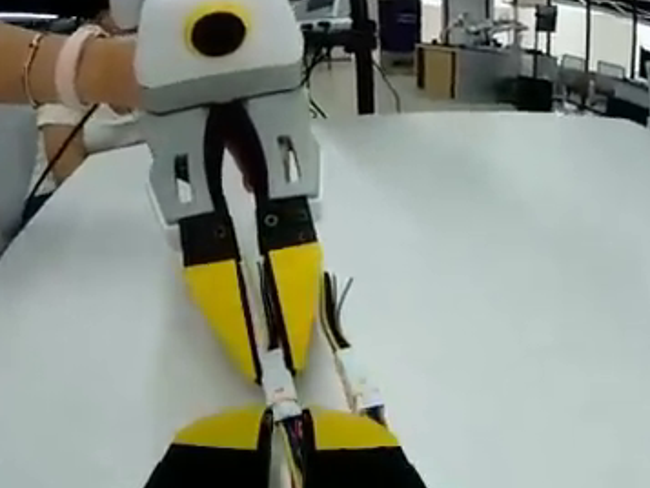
the white connector at (277, 385) camera range	13.3 centimeters
front-most of the spot at (197, 57), the spot at (567, 106)	The spot at (197, 57)
the white connector at (277, 385)–the spot at (190, 419) distance	4.2 centimeters
est. distance the spot at (255, 390) to the spot at (532, 266)	18.3 centimeters
camera depth of the spot at (55, 15)	432.9 centimeters
camera-to-spot at (396, 22) distance	518.1 centimeters
estimated depth of the spot at (255, 390)	15.1 centimeters
true distance the spot at (396, 22) to the spot at (197, 57)	616.6 centimeters
